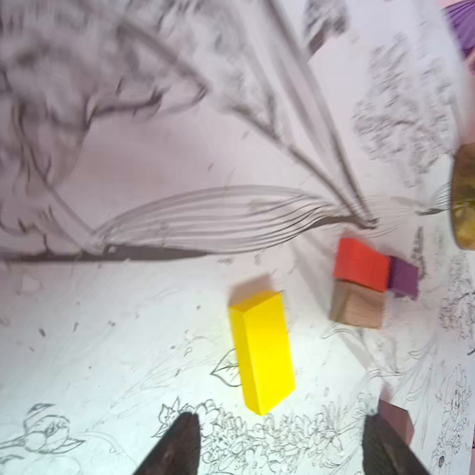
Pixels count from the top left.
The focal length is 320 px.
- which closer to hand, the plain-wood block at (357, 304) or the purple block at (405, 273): the plain-wood block
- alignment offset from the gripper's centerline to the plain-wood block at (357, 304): right by 2.3 inches, down by 2.4 inches
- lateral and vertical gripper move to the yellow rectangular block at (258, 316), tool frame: left by 0.6 inches, down by 0.9 inches
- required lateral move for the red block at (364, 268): right
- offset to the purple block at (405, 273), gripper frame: right by 4.7 inches, down by 2.8 inches, forward by 8.1 inches
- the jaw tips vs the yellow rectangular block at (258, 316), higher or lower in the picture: lower
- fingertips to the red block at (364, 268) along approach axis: 6.3 inches
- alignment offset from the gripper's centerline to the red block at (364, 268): right by 2.5 inches, down by 1.6 inches
